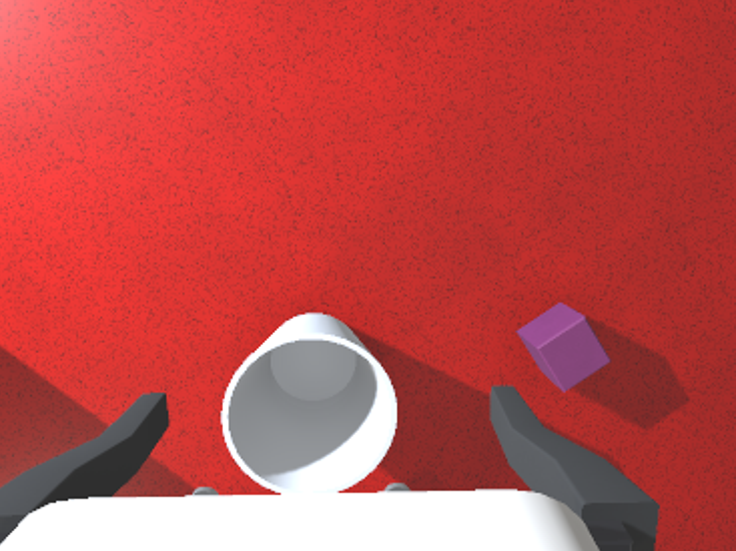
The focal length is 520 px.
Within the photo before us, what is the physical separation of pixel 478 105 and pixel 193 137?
6.82 inches

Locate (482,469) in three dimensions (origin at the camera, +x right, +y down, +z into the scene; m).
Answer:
(0.079, 0.134, 0.368)

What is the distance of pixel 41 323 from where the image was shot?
32.2cm

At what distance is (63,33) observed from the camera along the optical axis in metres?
0.290

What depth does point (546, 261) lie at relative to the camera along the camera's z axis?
34.1cm

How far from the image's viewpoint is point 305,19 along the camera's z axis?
0.299 m

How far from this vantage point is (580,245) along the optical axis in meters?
0.341

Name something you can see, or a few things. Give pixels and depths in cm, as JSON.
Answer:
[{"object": "cube", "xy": [564, 345], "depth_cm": 31.6}, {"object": "cup", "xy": [309, 409], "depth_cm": 33.3}]

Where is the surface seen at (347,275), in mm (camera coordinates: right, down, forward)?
(-13, 0, 332)

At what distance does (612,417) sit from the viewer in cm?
36.8

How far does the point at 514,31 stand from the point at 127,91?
23.2 centimetres

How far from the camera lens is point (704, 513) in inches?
15.36

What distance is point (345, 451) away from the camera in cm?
29.1
